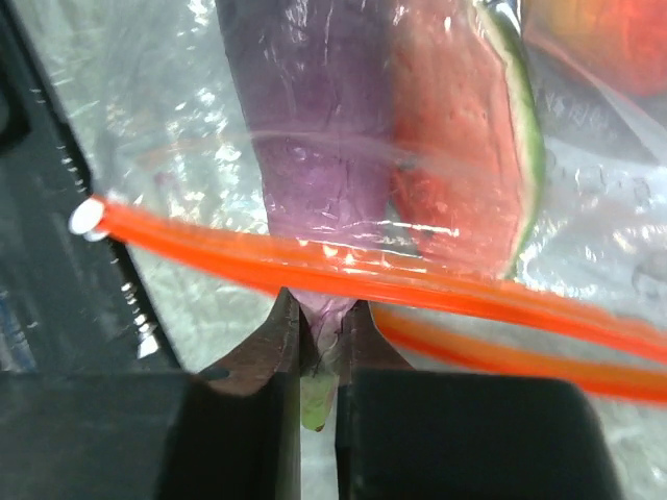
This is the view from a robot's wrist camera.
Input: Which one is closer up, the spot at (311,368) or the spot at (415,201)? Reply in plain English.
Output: The spot at (311,368) is in front.
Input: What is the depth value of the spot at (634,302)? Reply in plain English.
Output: The spot at (634,302) sits about 14.2 centimetres away.
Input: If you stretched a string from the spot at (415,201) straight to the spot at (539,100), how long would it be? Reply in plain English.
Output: They're about 5.7 centimetres apart.
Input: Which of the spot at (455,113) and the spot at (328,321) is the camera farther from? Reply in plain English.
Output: The more distant is the spot at (455,113).
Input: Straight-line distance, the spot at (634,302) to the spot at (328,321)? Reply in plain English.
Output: Somewhere around 10.8 centimetres.
